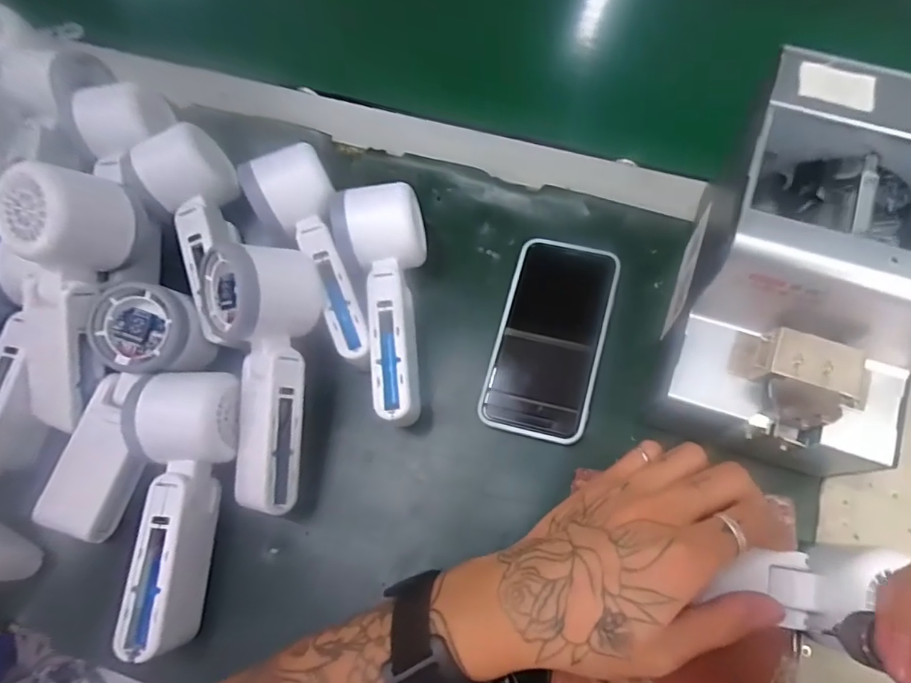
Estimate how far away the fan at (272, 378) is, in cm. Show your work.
Edges: (266, 247), (241, 506)
Actual size: about 16.3 cm
Size in the image = sqrt((266 - 241)^2 + (506 - 247)^2) = 260 px
Focal length: about 520 px
Distance from the camera = focal length * actual size / size in the image = 520 * 16.3 / 260 = 32.6 cm
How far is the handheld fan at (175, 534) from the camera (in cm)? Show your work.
Edges: (187, 373), (164, 654)
Actual size: about 17.4 cm
Size in the image = sqrt((187 - 164)^2 + (654 - 373)^2) = 282 px
Distance from the camera = focal length * actual size / size in the image = 520 * 17.4 / 282 = 32.1 cm
